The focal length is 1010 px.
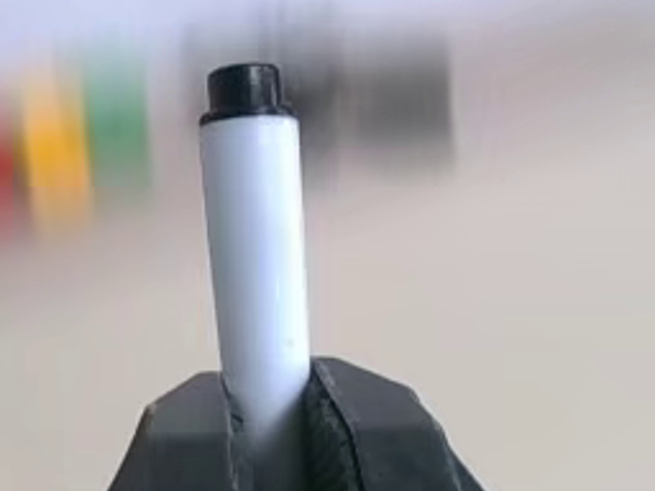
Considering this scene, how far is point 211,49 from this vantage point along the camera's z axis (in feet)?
2.272

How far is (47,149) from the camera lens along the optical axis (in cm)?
53.1

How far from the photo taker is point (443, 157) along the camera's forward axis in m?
0.614

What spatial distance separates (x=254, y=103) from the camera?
0.093 m

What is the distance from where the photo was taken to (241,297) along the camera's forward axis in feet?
0.310
